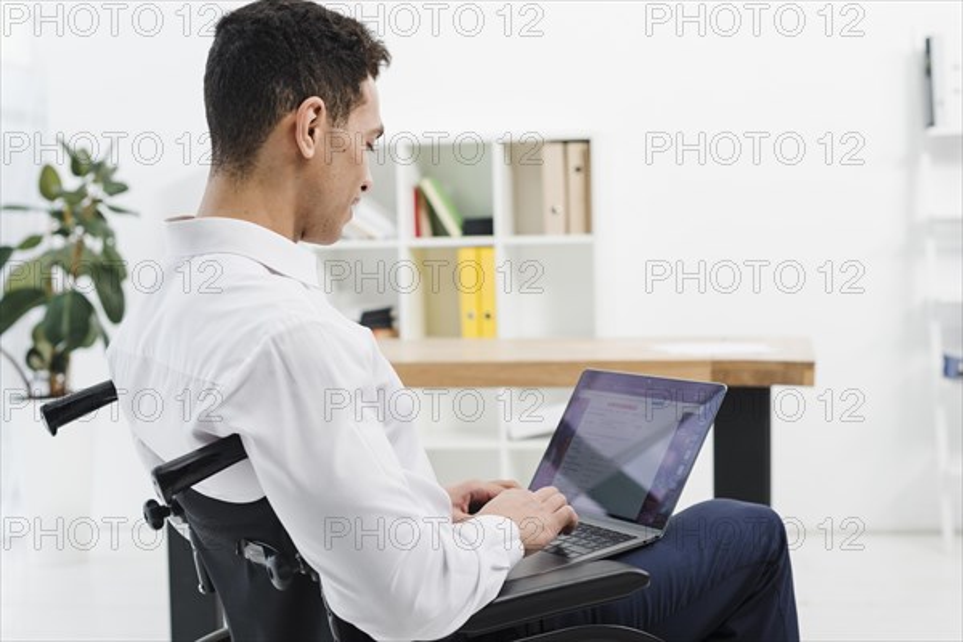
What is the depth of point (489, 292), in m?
4.062
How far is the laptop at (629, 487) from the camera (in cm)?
153.9
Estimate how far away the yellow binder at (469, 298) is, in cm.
408.2
